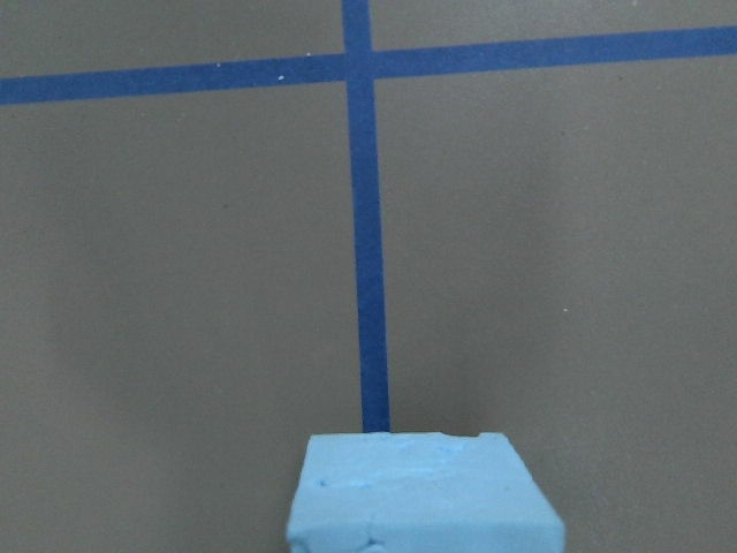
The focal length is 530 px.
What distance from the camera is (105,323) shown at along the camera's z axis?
0.651 ft

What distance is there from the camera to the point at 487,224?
191 millimetres

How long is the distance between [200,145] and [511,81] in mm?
116

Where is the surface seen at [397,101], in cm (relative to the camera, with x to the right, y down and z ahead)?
(1.1, -6.3, 19.3)

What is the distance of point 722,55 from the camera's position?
0.187m

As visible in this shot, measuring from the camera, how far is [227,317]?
196 millimetres

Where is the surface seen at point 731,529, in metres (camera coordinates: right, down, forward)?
(0.128, 0.090, 0.186)

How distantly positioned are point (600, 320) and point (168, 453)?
6.47 inches

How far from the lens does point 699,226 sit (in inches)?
7.35

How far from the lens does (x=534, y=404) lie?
19.0 centimetres

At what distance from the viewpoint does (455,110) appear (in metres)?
0.192

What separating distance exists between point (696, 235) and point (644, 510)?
0.325 feet

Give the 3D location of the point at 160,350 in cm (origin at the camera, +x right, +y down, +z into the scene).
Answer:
(-7.7, 2.8, 19.7)

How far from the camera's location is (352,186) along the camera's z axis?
0.194m

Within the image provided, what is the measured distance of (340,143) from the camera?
0.194 meters

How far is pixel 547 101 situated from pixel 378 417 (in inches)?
5.07

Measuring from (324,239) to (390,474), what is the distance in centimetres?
8.8
